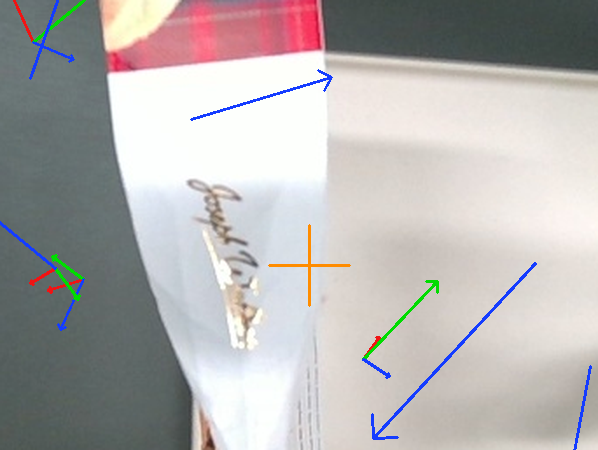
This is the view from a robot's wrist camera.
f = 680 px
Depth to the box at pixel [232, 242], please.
124mm
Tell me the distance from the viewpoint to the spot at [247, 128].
123mm
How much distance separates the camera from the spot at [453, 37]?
364mm
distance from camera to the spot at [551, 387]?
398mm
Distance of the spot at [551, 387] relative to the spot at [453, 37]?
210mm
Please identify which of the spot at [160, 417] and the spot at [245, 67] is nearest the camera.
The spot at [245, 67]
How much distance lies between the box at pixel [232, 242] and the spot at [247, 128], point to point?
21mm
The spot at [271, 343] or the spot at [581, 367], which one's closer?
The spot at [271, 343]
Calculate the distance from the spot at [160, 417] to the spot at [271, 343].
271mm
